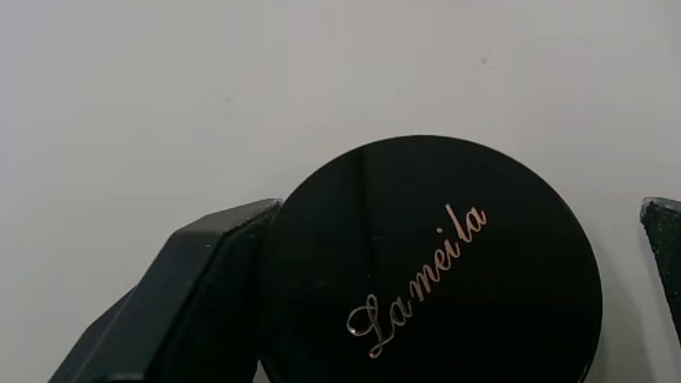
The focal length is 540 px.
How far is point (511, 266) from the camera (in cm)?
7.7
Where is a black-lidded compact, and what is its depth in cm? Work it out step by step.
Pixel: (431, 299)
Endpoints: (260, 304), (601, 304)
Apparent size = 601 - 260 = 341 px
True size ~ 4.8 cm
Distance = focal length * true size / apparent size = 540 * 4.8 / 341 = 7.6 cm
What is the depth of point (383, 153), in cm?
8.7
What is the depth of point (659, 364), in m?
0.094
